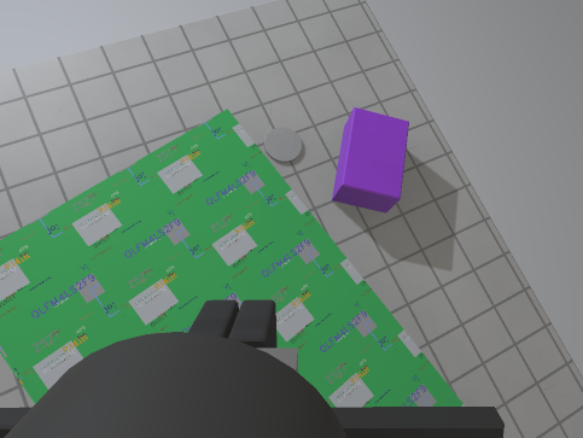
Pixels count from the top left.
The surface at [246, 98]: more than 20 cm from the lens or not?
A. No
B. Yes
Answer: B.
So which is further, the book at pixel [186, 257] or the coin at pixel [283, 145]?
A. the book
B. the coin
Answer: B.
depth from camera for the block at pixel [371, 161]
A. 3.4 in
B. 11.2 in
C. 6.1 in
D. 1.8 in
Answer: B.
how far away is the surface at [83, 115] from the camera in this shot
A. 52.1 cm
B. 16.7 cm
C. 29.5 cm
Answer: C.
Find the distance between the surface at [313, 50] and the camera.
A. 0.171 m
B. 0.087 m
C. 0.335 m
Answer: C.
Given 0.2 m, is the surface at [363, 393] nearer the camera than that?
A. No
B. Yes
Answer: A.
